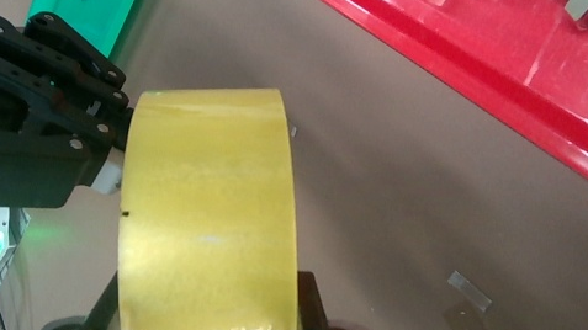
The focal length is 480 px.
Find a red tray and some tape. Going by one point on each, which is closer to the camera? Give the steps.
Red tray: pixel (497, 36), depth: about 33.8 cm
Tape: pixel (206, 239), depth: about 12.7 cm
Depths: 12.7 < 33.8
Closer: tape
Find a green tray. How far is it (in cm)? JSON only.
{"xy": [96, 11], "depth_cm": 72.1}
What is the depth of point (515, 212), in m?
0.32
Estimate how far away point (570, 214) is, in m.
0.30
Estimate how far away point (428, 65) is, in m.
0.35
